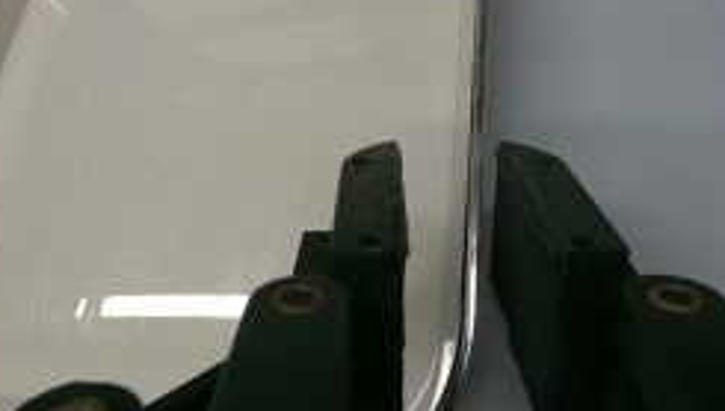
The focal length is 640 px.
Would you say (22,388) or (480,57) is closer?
(480,57)

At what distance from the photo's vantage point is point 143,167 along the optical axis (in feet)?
0.51

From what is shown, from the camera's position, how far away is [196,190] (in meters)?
0.15

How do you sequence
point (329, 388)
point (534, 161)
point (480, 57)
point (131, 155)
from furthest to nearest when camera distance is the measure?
point (131, 155)
point (480, 57)
point (534, 161)
point (329, 388)

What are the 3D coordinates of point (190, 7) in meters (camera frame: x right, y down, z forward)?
(-0.045, -0.053, 0.168)

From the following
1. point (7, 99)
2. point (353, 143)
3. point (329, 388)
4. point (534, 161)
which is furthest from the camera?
point (7, 99)

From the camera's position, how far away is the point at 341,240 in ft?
0.25

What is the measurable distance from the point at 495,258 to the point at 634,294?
2.9 centimetres

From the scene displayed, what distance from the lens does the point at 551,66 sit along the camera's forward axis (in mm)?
126

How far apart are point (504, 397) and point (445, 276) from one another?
0.074 ft

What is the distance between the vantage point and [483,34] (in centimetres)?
11.1

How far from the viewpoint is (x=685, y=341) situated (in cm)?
6.1

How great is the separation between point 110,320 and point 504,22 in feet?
0.35

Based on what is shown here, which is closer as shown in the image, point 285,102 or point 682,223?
point 682,223

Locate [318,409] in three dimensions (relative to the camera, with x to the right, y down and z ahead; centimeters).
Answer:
(-0.4, 1.7, 5.6)

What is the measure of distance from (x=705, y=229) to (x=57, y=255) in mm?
137

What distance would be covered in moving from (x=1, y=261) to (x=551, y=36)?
138 millimetres

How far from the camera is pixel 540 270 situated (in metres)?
0.08

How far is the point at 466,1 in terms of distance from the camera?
131mm

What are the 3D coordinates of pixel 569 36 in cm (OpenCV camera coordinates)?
(4.2, -3.4, 12.7)

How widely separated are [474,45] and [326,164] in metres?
0.04

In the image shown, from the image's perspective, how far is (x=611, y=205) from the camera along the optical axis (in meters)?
0.11

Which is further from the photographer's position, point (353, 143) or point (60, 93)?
point (60, 93)
